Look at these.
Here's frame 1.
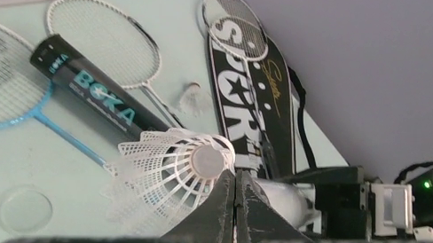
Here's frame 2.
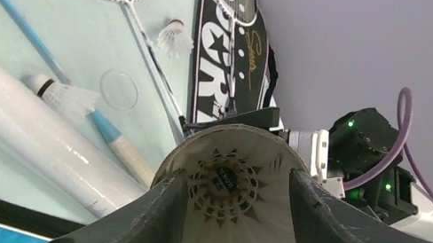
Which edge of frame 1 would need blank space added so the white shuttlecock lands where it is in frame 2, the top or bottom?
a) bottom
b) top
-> a
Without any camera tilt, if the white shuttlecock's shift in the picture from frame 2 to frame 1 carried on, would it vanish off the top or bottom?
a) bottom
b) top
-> a
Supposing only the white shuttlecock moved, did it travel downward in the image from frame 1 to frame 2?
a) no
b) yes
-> a
